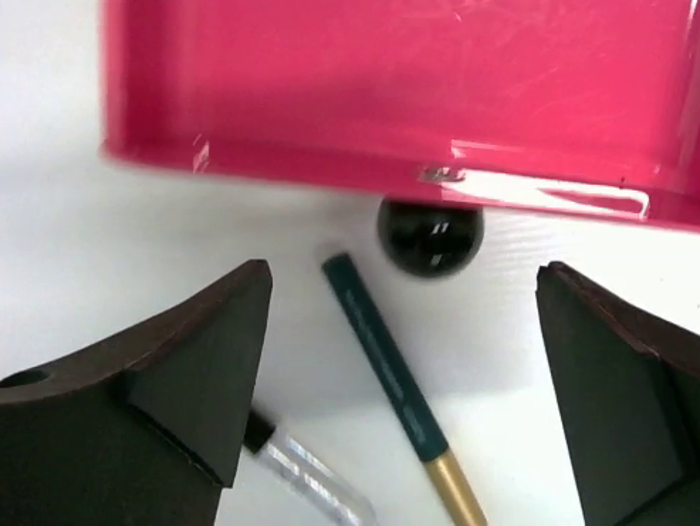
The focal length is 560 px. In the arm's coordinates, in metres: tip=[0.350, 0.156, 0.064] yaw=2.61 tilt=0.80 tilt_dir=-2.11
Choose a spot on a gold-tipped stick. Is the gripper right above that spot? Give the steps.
Gold-tipped stick: at (392, 377)
Where the gripper would land: (402, 268)
Error right in the image ≈ -0.005 m
Error up in the image ≈ -0.057 m
Image right, in the arm's axes = (cos(yaw), sin(yaw)) = (cos(2.61), sin(2.61)) = (-0.862, 0.507)
Image up, in the arm's axes = (-sin(yaw), cos(yaw)) = (-0.507, -0.862)
Move = error right · image right + error up · image up = -0.005 · (-0.862, 0.507) + (-0.057) · (-0.507, -0.862) = (0.033, 0.047) m
New position = tip + move = (0.350, 0.156) + (0.033, 0.047) = (0.383, 0.203) m
Length of the move = √(0.033² + 0.047²) = 0.057 m
Lined up (within 0.02 m)? 0.057 ≥ 0.02, so no
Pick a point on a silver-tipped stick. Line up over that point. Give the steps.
Silver-tipped stick: at (304, 478)
Where the gripper would land: (402, 268)
Error right in the image ≈ -0.042 m
Error up in the image ≈ -0.101 m
Image right, in the arm's axes = (cos(yaw), sin(yaw)) = (cos(2.61), sin(2.61)) = (-0.862, 0.507)
Image up, in the arm's axes = (-sin(yaw), cos(yaw)) = (-0.507, -0.862)
Move = error right · image right + error up · image up = -0.042 · (-0.862, 0.507) + (-0.101) · (-0.507, -0.862) = (0.087, 0.066) m
New position = tip + move = (0.350, 0.156) + (0.087, 0.066) = (0.437, 0.222) m
Length of the move = √(0.087² + 0.066²) = 0.109 m
Lined up already (within 0.02 m)? 0.109 ≥ 0.02, so no
